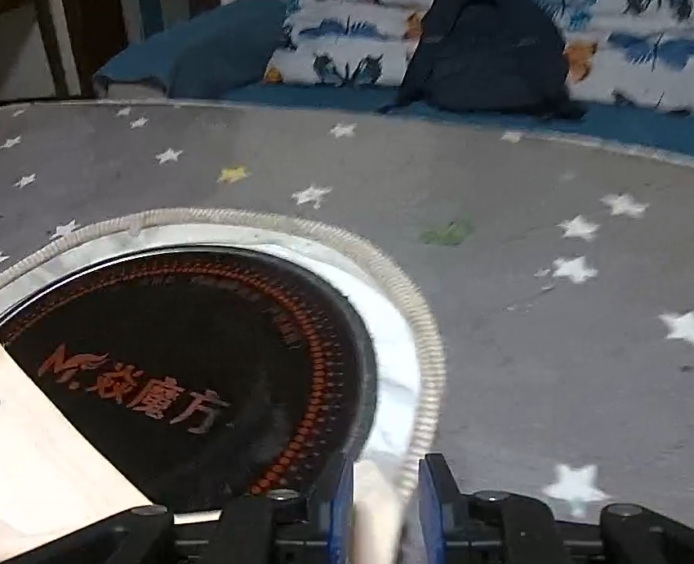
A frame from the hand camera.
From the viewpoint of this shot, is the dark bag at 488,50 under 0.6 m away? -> no
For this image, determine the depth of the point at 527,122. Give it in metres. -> approx. 1.303 m
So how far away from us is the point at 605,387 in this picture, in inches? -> approx. 9.7 in
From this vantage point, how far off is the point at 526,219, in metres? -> approx. 0.364 m
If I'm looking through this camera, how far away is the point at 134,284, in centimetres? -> approx. 34.9 cm
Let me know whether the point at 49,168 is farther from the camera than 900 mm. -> no
